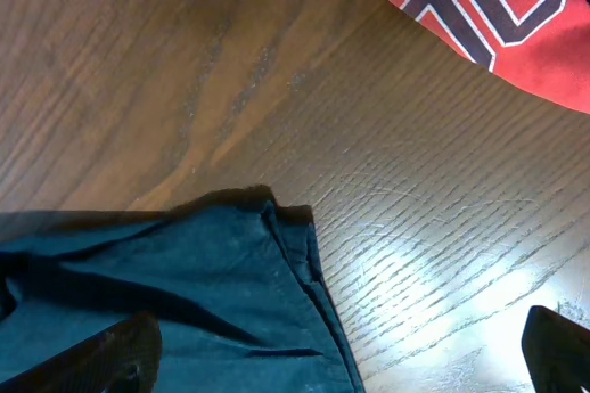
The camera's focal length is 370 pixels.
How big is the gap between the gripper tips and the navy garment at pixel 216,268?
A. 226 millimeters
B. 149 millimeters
B. 149 millimeters
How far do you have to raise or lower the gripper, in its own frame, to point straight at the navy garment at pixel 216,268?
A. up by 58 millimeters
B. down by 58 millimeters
B. down by 58 millimeters
